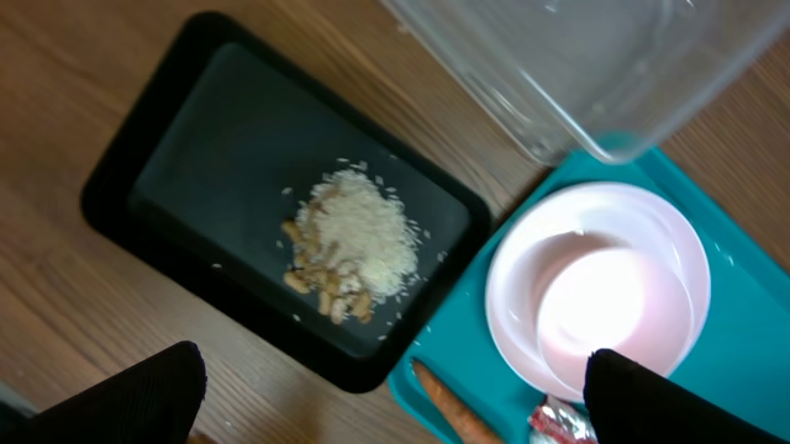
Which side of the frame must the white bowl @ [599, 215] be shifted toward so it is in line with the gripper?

left

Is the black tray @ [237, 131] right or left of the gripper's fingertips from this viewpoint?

left

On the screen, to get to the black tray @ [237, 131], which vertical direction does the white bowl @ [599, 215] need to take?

up

